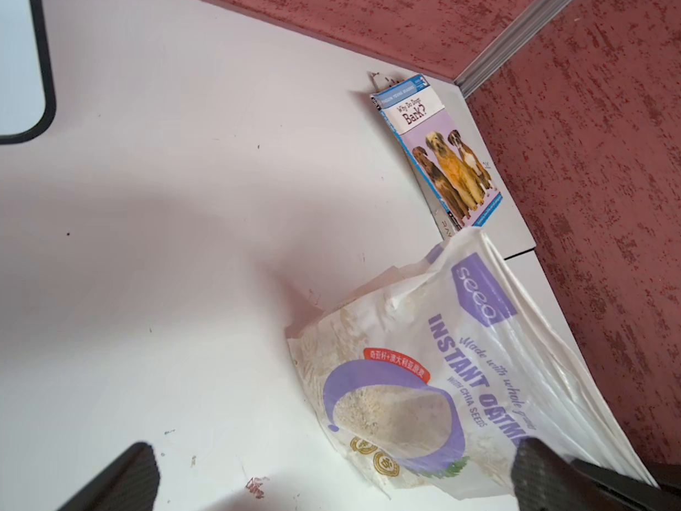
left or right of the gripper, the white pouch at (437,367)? right
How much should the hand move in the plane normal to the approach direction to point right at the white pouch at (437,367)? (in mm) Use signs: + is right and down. 56, 63
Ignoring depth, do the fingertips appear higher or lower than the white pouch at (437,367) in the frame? lower
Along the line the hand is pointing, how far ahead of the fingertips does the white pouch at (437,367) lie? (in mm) 96
